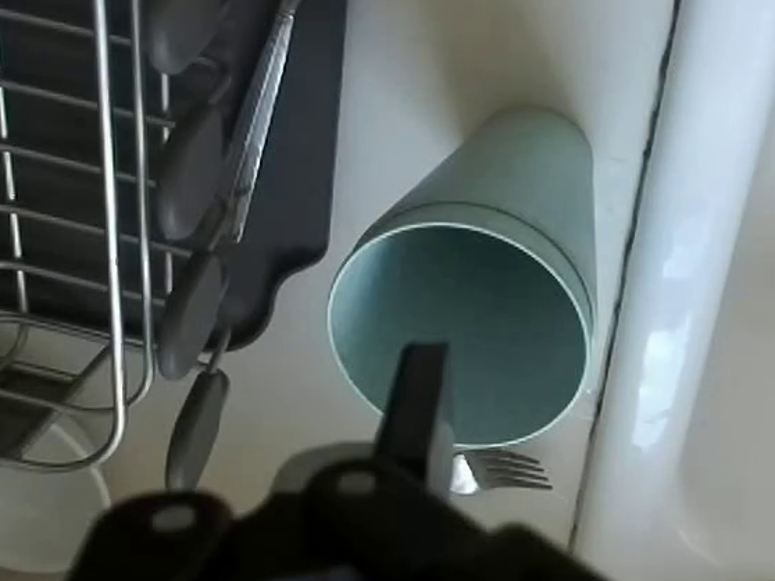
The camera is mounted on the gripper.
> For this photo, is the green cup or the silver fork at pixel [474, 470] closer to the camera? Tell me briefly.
the green cup
